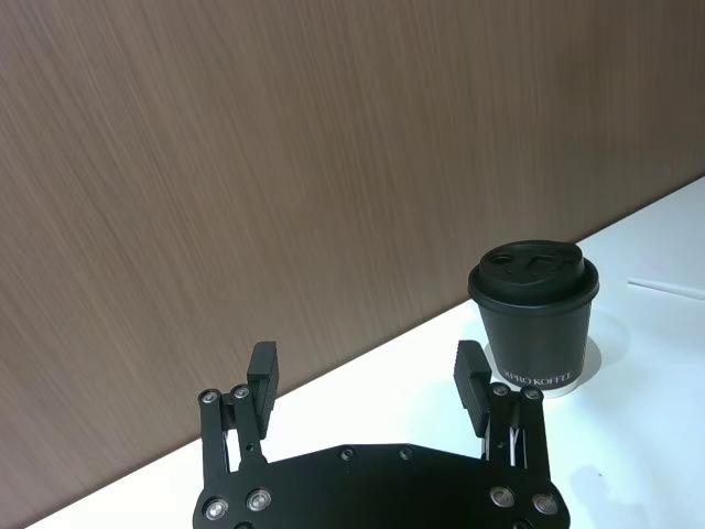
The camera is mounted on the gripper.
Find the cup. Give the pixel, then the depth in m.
(533, 315), 0.292 meters

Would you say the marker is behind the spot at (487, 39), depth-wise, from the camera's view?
I don't see any marker in this image.

